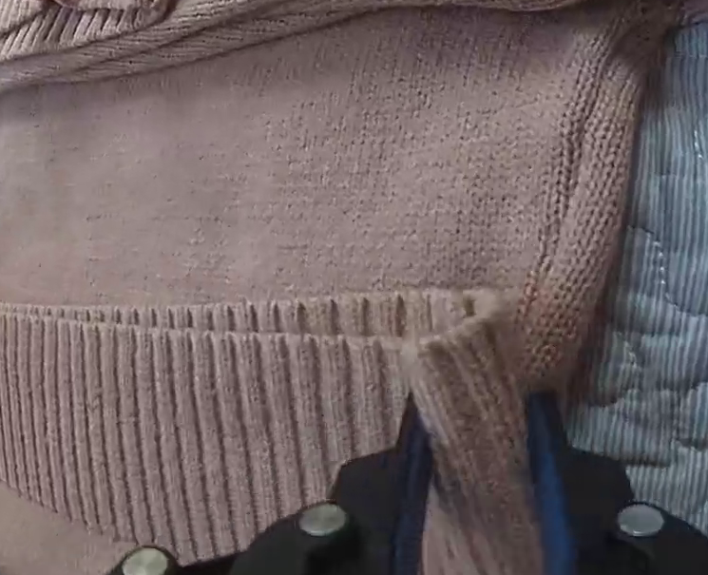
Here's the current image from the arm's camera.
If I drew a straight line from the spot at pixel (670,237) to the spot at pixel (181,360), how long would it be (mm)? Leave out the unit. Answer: 133
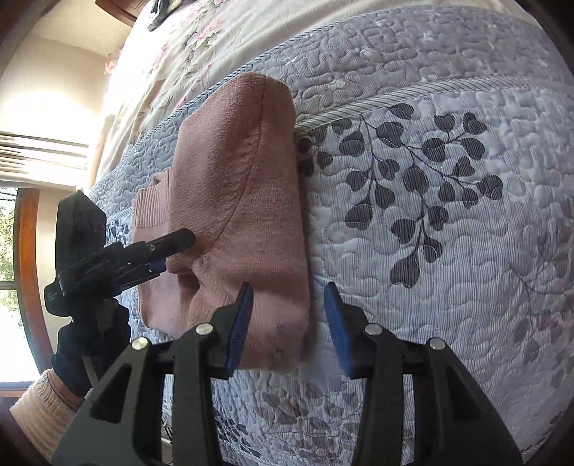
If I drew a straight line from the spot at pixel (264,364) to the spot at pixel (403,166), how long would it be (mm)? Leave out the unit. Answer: 206
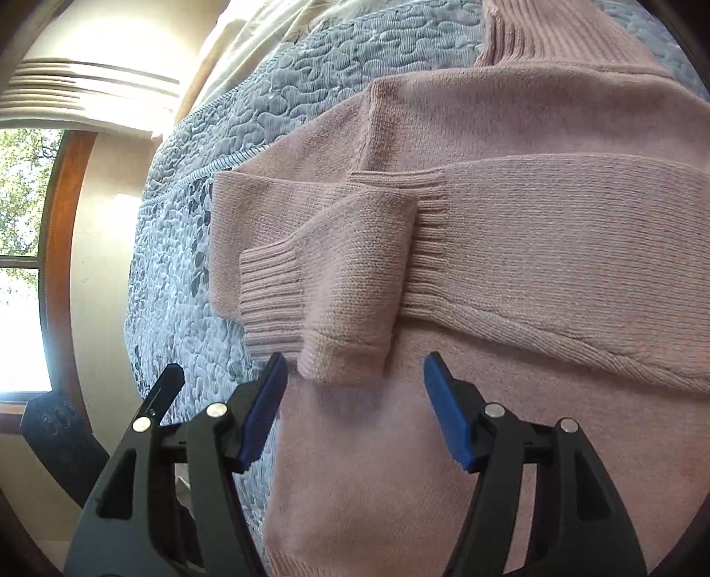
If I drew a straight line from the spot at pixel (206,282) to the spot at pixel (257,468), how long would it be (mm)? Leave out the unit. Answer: 223
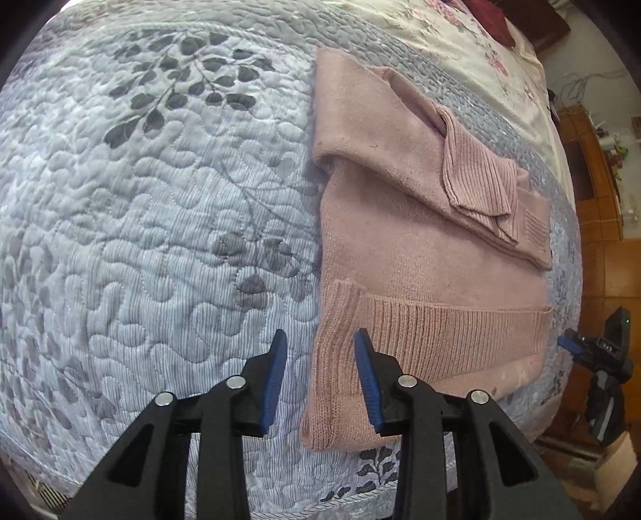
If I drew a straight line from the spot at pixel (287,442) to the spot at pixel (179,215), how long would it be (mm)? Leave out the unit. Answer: 194
